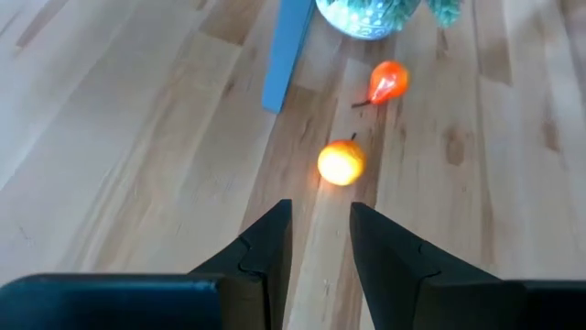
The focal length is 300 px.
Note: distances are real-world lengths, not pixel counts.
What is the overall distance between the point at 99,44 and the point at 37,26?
0.140 feet

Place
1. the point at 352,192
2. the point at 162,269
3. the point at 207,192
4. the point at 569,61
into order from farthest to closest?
1. the point at 569,61
2. the point at 352,192
3. the point at 207,192
4. the point at 162,269

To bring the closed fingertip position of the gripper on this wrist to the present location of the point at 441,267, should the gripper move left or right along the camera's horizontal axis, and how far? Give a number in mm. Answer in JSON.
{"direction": "right", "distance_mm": 20}

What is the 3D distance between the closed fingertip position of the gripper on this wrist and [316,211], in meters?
0.10

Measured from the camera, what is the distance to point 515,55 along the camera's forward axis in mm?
325

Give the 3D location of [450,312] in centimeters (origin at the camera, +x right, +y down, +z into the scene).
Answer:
(2.6, 2.4, 4.9)

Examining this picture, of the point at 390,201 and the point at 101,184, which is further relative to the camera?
the point at 390,201

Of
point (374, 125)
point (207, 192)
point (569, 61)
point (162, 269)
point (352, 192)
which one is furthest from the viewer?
point (569, 61)

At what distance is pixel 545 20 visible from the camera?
14.43 inches

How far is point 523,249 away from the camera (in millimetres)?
230

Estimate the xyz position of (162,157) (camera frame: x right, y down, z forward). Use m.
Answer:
(-0.088, -0.007, 0.197)

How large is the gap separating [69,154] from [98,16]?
0.12 m

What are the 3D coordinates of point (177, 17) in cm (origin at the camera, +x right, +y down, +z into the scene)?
(-9.8, -12.4, 24.4)

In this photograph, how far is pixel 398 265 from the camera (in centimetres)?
6.7

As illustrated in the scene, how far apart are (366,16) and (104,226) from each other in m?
0.24

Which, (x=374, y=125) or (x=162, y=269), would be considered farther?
(x=374, y=125)

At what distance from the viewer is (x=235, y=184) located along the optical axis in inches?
7.89

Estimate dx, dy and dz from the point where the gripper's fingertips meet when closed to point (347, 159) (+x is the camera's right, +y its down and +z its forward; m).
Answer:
(0.025, -0.025, 0.088)

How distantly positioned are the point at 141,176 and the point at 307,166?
11.1 cm

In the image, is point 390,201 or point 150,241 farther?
point 390,201

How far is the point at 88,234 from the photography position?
0.17 meters

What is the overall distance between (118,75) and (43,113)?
52 millimetres

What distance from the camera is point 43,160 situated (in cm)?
18.0

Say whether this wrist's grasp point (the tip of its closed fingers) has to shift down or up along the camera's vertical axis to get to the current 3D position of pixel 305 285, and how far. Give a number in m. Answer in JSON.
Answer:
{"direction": "down", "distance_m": 0.055}

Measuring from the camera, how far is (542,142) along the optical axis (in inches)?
11.06

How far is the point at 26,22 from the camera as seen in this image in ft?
0.70

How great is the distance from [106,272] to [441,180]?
241 millimetres
